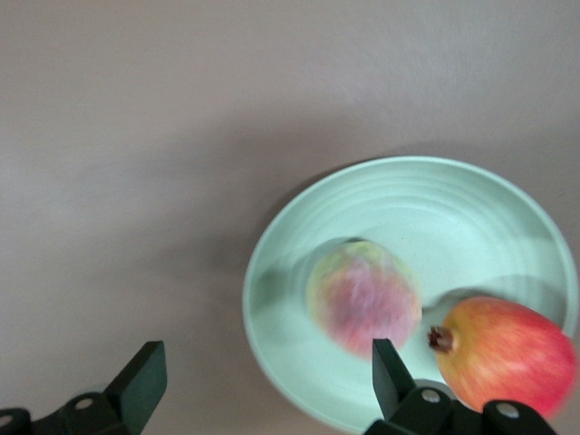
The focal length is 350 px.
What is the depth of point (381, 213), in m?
0.25
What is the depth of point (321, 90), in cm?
23.6
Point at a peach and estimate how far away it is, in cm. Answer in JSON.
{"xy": [362, 298], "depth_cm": 21.4}
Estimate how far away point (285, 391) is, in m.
0.29
